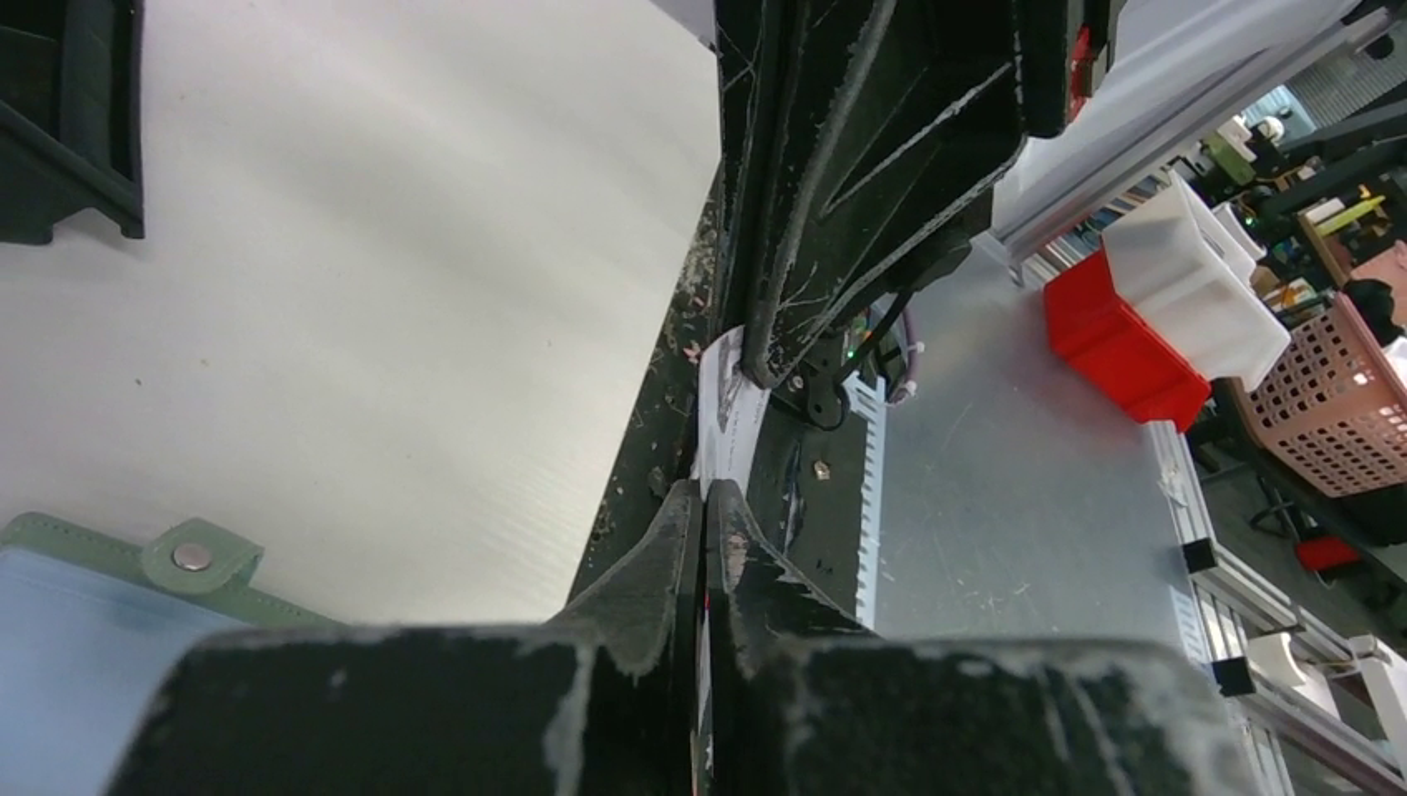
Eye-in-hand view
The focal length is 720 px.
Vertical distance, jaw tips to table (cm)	16.4
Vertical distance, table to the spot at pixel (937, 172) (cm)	21.8
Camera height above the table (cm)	27.7
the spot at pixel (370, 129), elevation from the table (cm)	0.0
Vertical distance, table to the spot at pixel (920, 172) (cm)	21.6
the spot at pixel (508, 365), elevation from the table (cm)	0.0
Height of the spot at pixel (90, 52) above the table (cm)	4.1
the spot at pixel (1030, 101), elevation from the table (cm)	24.0
